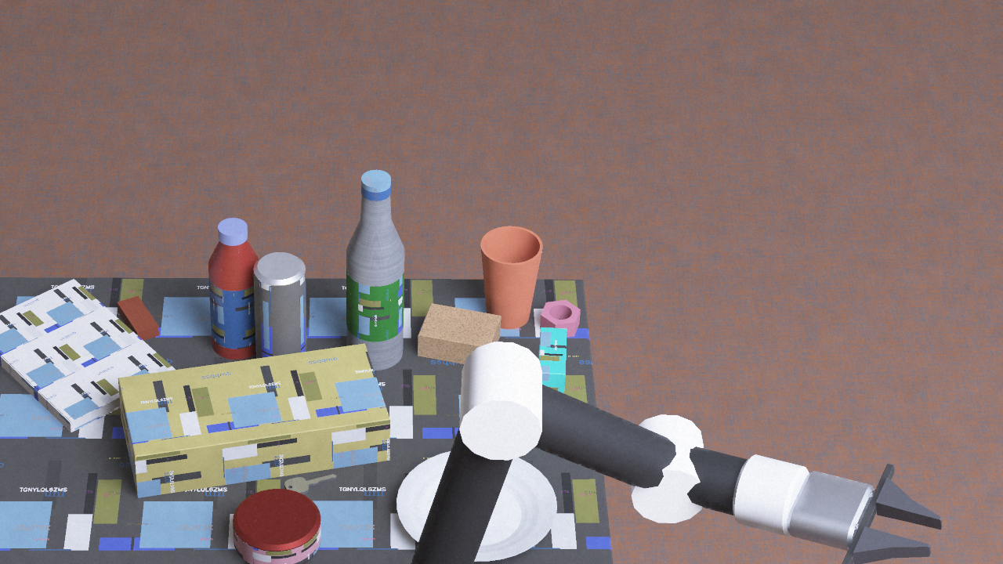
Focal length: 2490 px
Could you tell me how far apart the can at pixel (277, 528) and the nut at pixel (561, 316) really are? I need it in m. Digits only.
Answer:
0.46
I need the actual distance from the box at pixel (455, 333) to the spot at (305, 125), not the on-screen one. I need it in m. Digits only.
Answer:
1.44
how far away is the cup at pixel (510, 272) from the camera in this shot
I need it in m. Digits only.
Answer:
2.63
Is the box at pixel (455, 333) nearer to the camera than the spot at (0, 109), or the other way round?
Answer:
box at pixel (455, 333)
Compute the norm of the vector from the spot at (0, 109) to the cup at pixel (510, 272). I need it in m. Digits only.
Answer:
1.64
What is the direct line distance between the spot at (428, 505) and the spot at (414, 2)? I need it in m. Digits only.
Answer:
1.97
